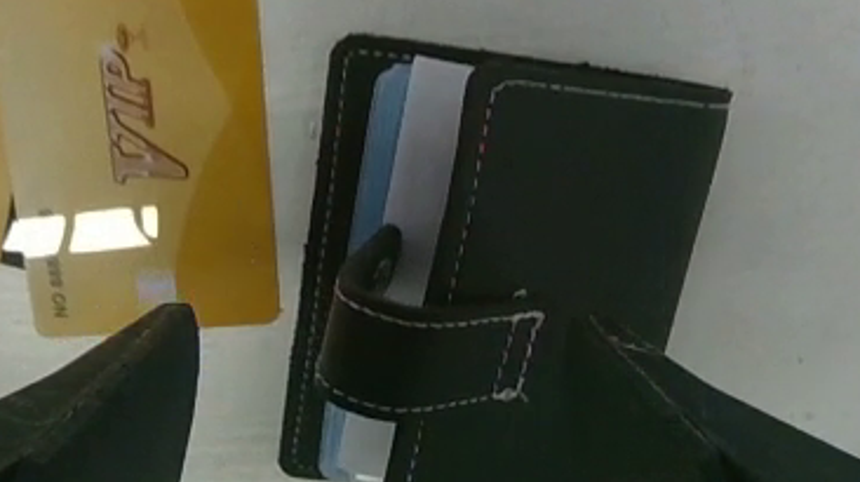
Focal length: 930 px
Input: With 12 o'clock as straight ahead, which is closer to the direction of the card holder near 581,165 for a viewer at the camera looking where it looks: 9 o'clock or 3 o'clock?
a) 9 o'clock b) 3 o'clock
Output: b) 3 o'clock
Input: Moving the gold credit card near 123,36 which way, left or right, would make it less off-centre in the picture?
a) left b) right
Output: b) right
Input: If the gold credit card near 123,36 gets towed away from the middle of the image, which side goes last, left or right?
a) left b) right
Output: b) right
